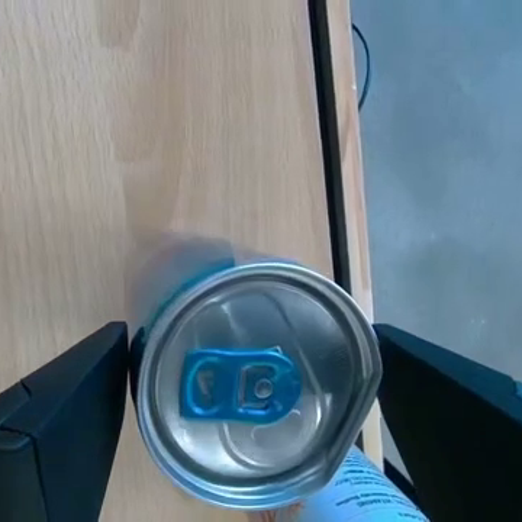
hand lateral shift for the silver can at x=257, y=371: left by 0.2 cm
